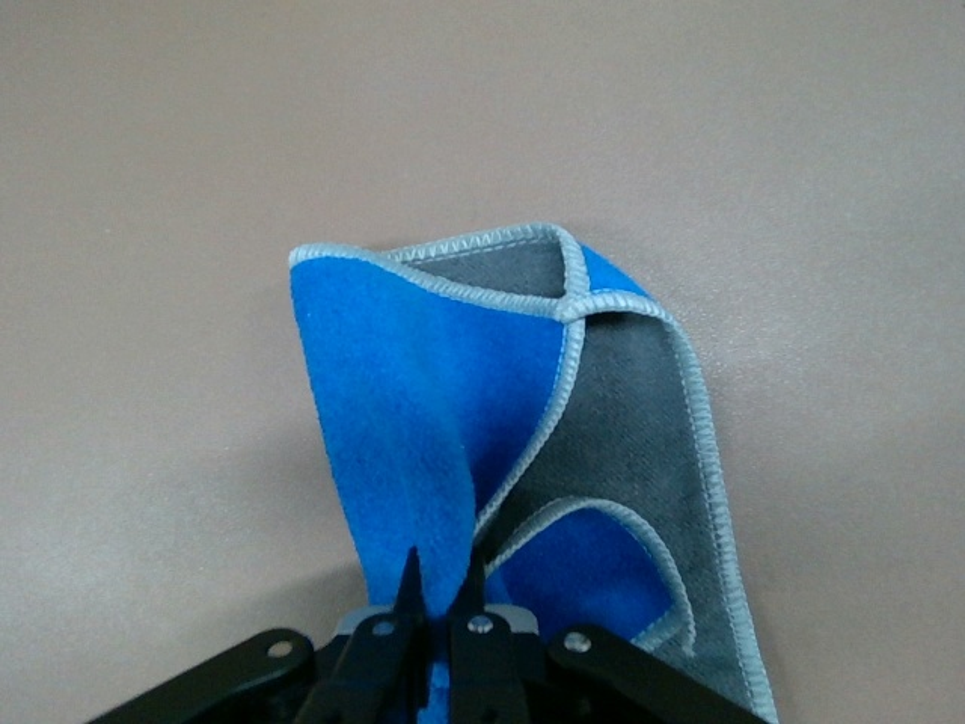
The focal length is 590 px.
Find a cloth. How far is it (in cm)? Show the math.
Location: (514, 406)
Edge pixels: (348, 524), (715, 445)
Size in pixels = √((715 - 348)² + (524 - 445)²) = 375 px
True size ≈ 11.1 cm
Depth = focal length × true size / size in pixels = 590 × 11.1 / 375 = 17.5 cm
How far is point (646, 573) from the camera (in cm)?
17.6
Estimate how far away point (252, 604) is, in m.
0.203
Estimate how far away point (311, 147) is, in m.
0.212
